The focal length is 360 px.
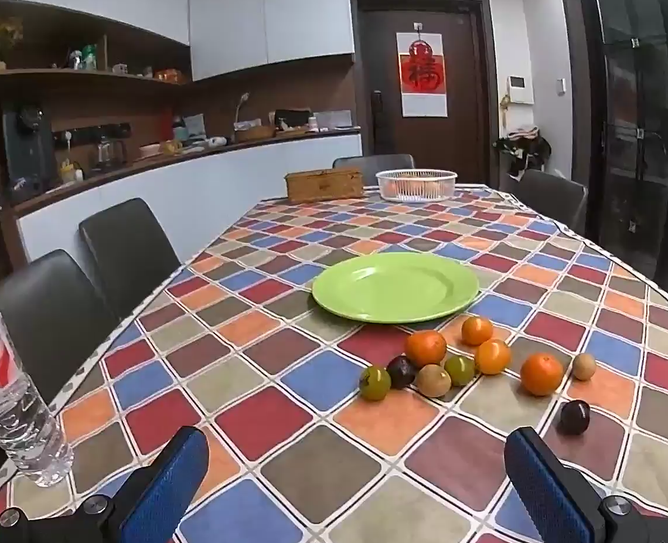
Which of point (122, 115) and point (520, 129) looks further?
point (520, 129)

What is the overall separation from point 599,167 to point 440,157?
118.0 cm

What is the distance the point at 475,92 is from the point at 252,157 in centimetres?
167.1

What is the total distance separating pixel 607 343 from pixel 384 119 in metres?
2.448

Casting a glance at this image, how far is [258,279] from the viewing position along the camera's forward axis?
59.6cm

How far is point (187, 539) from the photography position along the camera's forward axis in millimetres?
176

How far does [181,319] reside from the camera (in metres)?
0.490

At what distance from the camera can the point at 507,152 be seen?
85.06 inches

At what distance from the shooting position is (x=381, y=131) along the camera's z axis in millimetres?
2493

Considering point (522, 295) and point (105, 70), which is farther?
point (105, 70)

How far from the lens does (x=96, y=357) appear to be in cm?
41.1

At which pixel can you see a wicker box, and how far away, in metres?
[324, 184], 1.176 metres

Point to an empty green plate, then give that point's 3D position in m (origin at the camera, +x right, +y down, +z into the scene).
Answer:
(394,287), at (0.084, 0.021, 0.497)

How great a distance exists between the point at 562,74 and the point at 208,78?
85.17 inches

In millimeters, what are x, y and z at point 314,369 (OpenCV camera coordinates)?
(-20, 96, 347)

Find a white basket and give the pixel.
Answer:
[416, 184]

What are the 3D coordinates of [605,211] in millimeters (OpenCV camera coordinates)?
(1555, -420, 1649)

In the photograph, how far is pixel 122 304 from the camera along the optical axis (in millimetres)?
990

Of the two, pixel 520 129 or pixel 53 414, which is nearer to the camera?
pixel 53 414

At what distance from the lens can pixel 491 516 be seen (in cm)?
17.2
